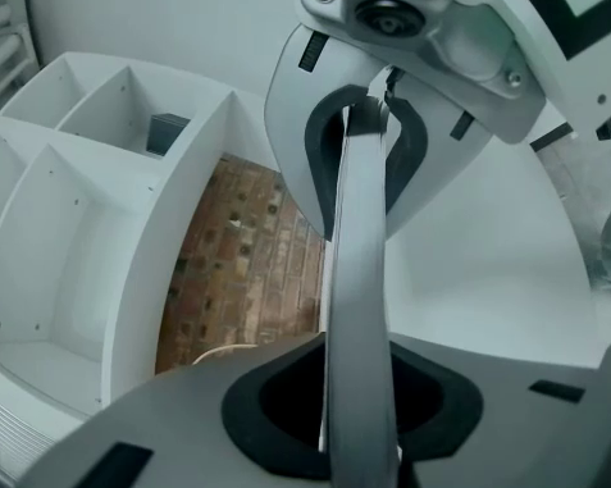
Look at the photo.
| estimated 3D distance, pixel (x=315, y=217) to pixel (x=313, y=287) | 23.0in. |
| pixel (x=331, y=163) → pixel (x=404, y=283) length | 15.7in. |
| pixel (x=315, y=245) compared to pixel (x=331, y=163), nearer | Pixel (x=331, y=163). |
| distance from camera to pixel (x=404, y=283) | 15.9in. |
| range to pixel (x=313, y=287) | 26.4in. |
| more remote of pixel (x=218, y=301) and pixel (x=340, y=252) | Pixel (x=218, y=301). |
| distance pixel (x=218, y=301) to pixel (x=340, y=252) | 21.7in. |
